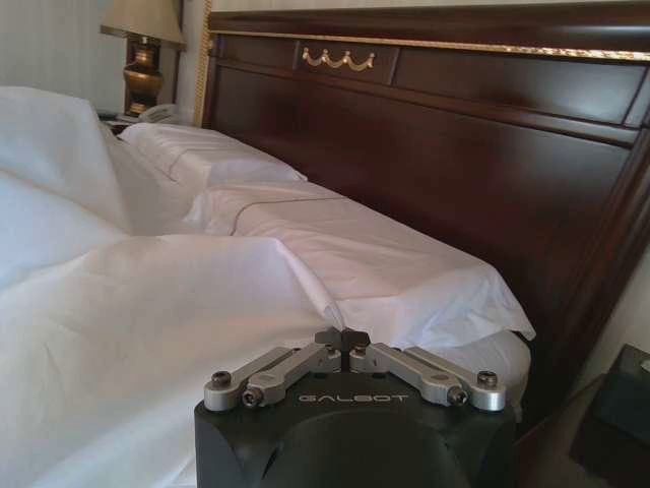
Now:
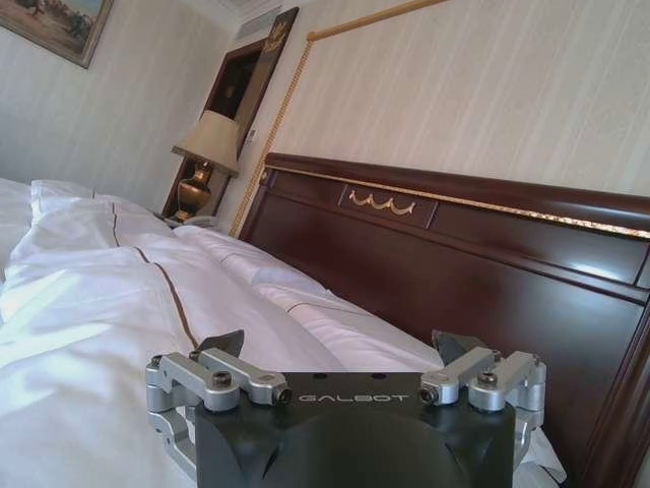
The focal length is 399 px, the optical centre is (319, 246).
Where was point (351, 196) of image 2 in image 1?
[305, 56]
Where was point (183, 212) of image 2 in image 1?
[138, 105]
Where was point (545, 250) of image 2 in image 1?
[524, 94]
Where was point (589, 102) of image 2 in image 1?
out of view
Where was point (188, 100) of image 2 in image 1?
out of view
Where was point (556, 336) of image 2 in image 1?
[532, 193]
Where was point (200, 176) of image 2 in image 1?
[143, 57]
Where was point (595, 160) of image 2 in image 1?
out of view
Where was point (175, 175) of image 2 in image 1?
[124, 58]
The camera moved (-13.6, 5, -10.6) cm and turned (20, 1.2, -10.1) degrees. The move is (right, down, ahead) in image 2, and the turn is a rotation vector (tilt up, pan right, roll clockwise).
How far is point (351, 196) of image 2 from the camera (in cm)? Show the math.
In image 1: (305, 56)
Lens distortion: small
Without the rotation = (305, 56) rotated by (-20, -1.2, 10.1) degrees = (317, 207)
Shift in x = 317 - 351 = -34 px
Pixels from centre = 317 - 319 = -2 px
Depth = (focal length · move right - pixels from centre · move ahead) / shift = (399 · (-13.6) - (-2) · (-10.6)) / (-34) = (-5426.4 - 21.2) / (-34) = -5447.6 / (-34) = 160.2 cm
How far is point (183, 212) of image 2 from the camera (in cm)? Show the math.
In image 1: (138, 105)
Lens distortion: small
Without the rotation = (138, 105) rotated by (-20, -1.2, 10.1) degrees = (155, 221)
Shift in x = 155 - 183 = -28 px
Pixels from centre = 155 - 319 = -164 px
Depth = (focal length · move right - pixels from centre · move ahead) / shift = (399 · (-13.6) - (-164) · (-10.6)) / (-28) = (-5426.4 - 1738.4) / (-28) = -7164.8 / (-28) = 255.9 cm
